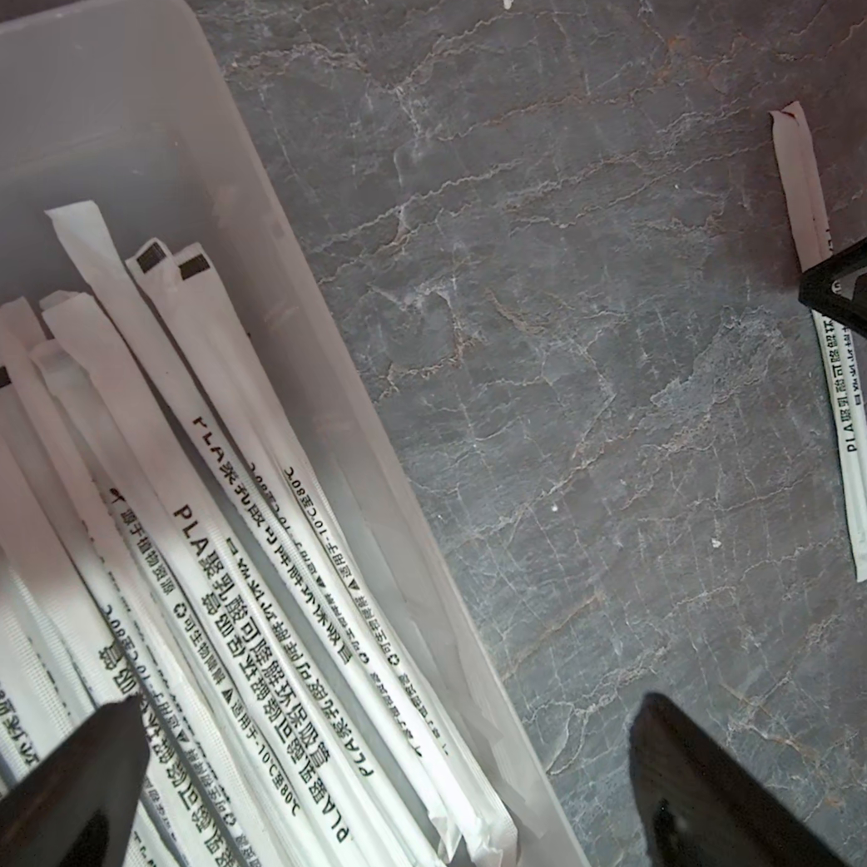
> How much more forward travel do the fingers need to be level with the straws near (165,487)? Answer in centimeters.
8.0 centimeters.
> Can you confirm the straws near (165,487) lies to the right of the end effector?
No.
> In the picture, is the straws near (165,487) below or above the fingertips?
Above.
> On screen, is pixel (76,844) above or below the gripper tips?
Below.
